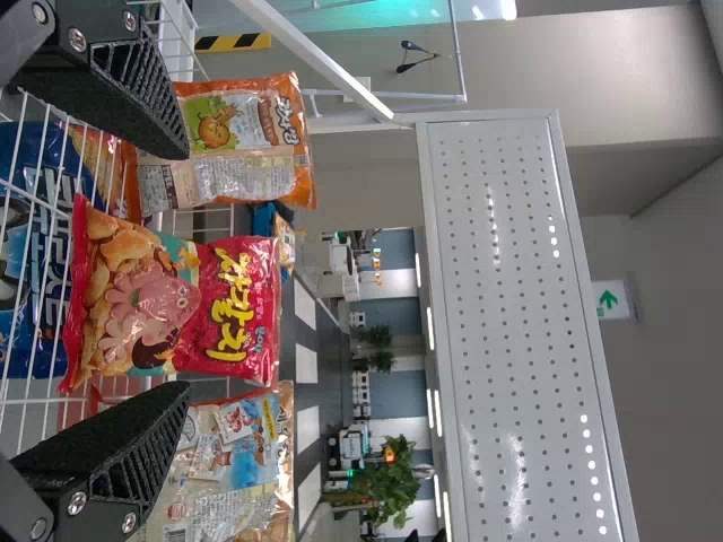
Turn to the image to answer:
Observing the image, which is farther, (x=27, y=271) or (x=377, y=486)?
(x=377, y=486)

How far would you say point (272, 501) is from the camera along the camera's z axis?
1.467ft

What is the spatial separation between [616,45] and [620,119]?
1.202 feet

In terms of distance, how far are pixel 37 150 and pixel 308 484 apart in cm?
608.2

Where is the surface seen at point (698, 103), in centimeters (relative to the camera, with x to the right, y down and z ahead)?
(132.5, -66.2, 176.0)

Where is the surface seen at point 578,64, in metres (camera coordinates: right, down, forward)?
(0.896, -0.862, 1.862)

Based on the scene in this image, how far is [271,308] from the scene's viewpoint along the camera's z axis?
1.697 feet

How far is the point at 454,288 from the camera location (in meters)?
0.527

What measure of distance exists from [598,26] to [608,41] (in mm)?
88

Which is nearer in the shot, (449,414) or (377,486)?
(449,414)

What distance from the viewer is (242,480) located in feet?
1.402

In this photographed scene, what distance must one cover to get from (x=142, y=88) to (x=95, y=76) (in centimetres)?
1.8

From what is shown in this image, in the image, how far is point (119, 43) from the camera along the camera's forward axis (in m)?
0.110

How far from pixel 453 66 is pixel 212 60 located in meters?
1.069

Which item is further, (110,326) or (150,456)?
(110,326)

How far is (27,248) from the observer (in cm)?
44.2

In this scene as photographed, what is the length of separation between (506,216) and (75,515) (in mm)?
528

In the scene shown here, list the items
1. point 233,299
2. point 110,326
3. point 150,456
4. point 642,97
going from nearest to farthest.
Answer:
point 150,456
point 110,326
point 233,299
point 642,97

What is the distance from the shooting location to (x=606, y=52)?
73.50 inches

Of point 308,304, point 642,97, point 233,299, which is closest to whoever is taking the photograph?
point 233,299

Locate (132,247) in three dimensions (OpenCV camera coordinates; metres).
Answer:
(-0.215, -0.019, 0.406)

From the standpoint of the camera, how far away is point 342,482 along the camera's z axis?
6.871m

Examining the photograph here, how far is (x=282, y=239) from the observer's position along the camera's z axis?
1.657 metres
